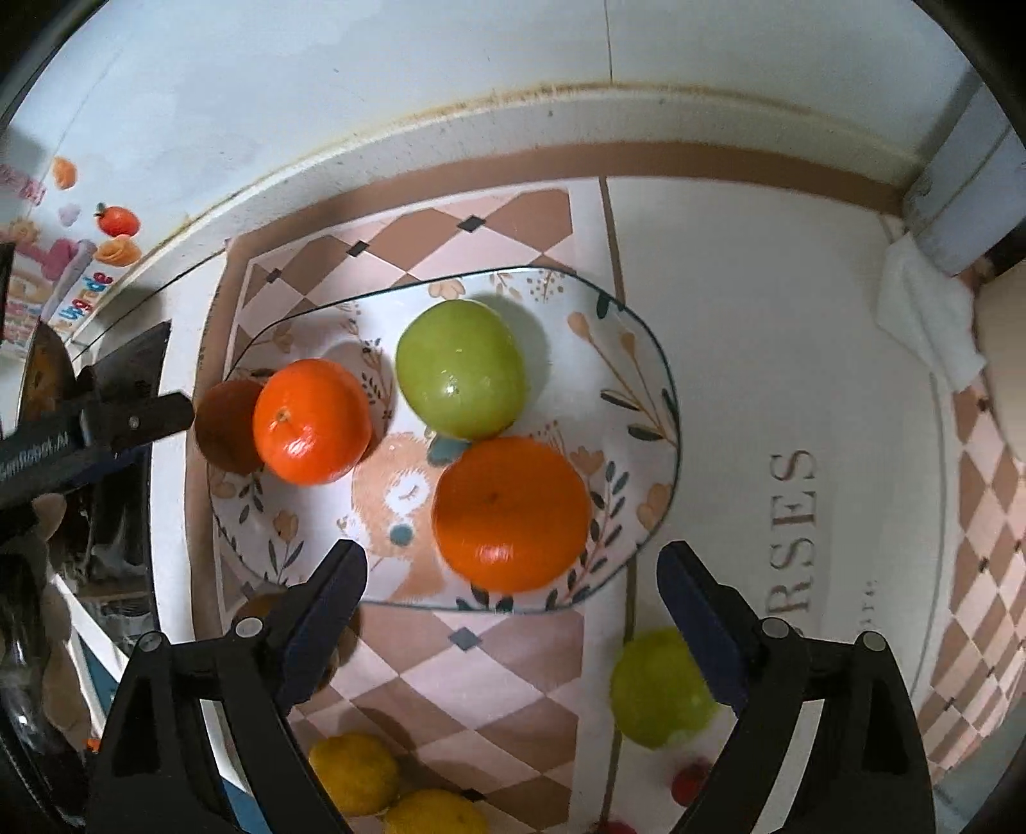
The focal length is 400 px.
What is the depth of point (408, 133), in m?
0.199
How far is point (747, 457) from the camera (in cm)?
17.1
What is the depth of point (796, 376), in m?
0.170
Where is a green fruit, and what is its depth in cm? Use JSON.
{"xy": [461, 374], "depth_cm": 14.7}
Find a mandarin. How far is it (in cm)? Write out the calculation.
Position in the image: (511, 514)
Edges: (454, 570), (567, 461)
Size in pixels = √((567 − 454)² + (570 − 461)²) = 157 px
Actual size ≈ 5.8 cm
Distance = focal length × actual size / size in pixels = 400 × 5.8 / 157 = 14.8 cm
